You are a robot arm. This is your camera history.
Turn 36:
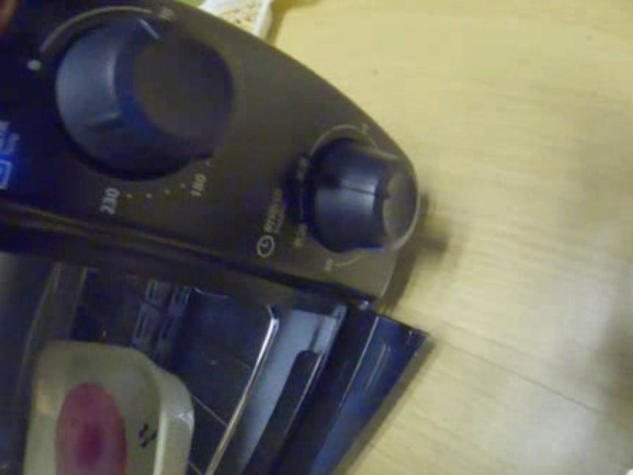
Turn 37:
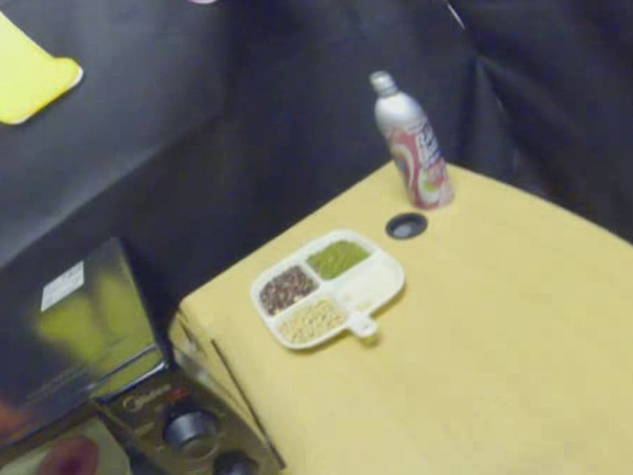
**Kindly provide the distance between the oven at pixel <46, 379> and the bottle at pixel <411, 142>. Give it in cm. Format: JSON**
{"result_cm": 46.9}

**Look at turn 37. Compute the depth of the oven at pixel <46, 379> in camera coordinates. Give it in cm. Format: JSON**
{"result_cm": 24.6}

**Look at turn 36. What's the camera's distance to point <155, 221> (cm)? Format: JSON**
{"result_cm": 9.3}

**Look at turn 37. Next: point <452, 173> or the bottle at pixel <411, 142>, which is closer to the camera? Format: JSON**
{"result": "bottle at pixel <411, 142>"}

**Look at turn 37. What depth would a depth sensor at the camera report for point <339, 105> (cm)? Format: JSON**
{"result_cm": 76.6}

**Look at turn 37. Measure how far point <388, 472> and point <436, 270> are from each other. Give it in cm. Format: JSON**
{"result_cm": 26.1}

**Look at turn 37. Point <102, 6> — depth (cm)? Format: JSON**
{"result_cm": 55.3}

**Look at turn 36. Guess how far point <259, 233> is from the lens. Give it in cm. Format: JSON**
{"result_cm": 11.9}

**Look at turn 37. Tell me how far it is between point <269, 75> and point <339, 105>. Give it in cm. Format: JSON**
{"result_cm": 13.4}

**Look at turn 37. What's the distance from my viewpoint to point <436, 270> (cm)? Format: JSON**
{"result_cm": 51.4}

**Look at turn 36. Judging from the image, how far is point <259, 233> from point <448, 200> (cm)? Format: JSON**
{"result_cm": 10.8}

